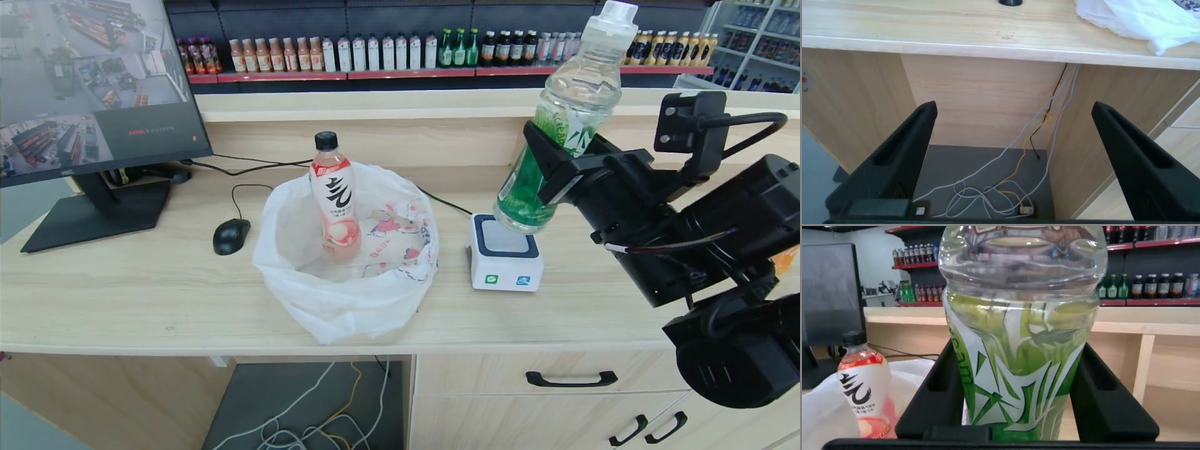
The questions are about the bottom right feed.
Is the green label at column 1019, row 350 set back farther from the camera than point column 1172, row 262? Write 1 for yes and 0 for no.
0
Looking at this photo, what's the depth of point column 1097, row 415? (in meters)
Somewhere near 0.073 m.
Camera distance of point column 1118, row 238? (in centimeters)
162.6 cm.
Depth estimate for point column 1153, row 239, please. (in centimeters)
Its depth is about 153.8 cm.
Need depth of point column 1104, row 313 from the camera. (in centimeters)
Somewhere near 43.6 cm.
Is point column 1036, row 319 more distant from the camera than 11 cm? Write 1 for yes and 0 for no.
0
